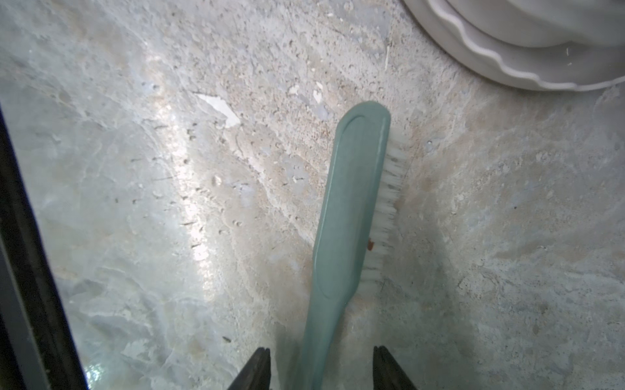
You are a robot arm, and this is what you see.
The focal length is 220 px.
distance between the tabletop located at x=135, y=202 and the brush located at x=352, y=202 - 9.5 cm.
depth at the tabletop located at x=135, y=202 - 9.6 cm.
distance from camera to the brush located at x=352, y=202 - 9.6 cm.
